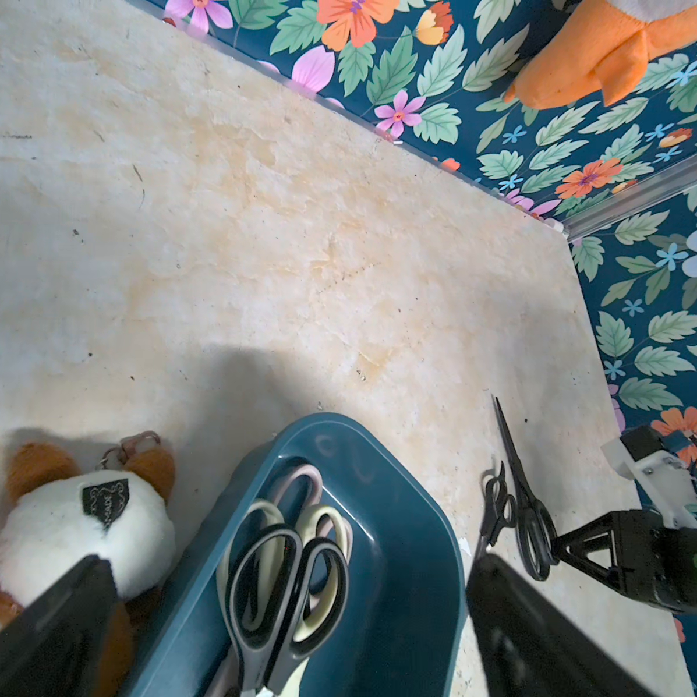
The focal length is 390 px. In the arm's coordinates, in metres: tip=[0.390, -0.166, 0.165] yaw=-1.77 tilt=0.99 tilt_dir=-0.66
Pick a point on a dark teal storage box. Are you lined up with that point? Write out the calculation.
Dark teal storage box: pixel (399, 575)
Where the gripper would land, going straight down: (144, 544)
Gap right in the picture: about 0.163 m
Gap up in the picture: about -0.022 m
Picture right, in the arm's axes = (cos(yaw), sin(yaw)) = (cos(-1.77), sin(-1.77)) = (-0.198, -0.980)
Picture up, in the arm's axes = (-sin(yaw), cos(yaw)) = (0.980, -0.198)
Move = gap right * picture right + gap up * picture up = 0.163 * (-0.198, -0.980) + (-0.022) * (0.980, -0.198) = (-0.054, -0.155) m
New position = tip + move = (0.390, -0.166) + (-0.054, -0.155) = (0.336, -0.321) m
Length of the move = sqrt((-0.054)^2 + (-0.155)^2) = 0.164 m
Lined up (within 0.02 m)? 0.164 >= 0.02, so no
